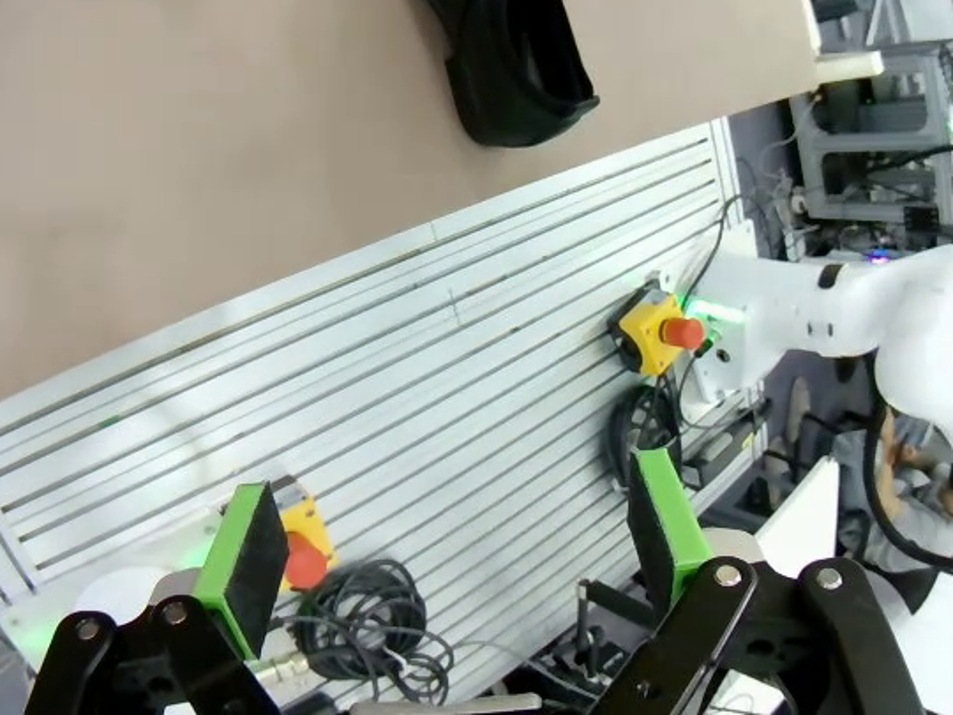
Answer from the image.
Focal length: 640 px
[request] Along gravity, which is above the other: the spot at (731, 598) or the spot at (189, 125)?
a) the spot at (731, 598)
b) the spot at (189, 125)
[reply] a
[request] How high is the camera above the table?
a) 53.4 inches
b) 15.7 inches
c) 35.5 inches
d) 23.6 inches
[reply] b
